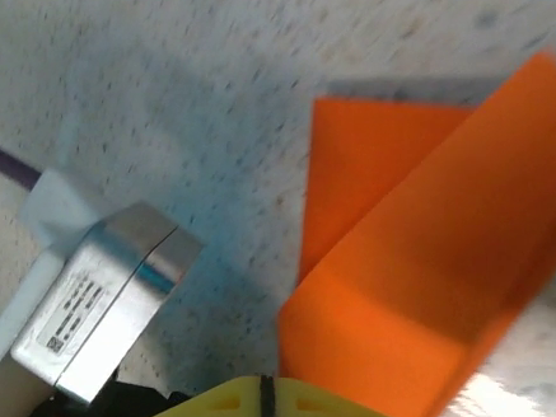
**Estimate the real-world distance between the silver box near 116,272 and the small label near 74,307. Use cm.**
1.2 centimeters

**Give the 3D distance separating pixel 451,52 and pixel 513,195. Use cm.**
4.0 centimeters

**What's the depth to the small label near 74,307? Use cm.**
11.0 centimeters

